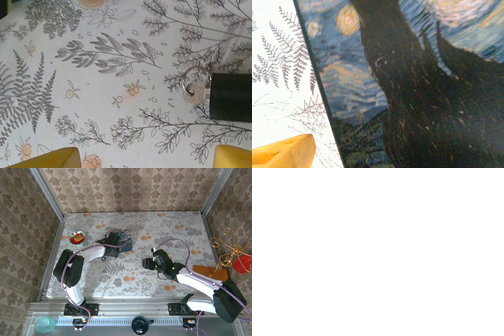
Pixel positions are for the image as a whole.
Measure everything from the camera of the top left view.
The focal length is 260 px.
Q: The gripper needs to line up with the key @ (195, 91); what side-to-side move does that take?
A: right 0.037 meters
Q: Moving forward 0.04 meters along where it's aimed, does the hand stay short of the key @ (195, 91)?
A: yes
Q: Looking down the gripper's axis, how far ahead of the tips is the padlock @ (233, 96)?
A: 0.067 meters
Q: need to line the fingers up with the padlock @ (233, 96), which way, left or right?
A: right
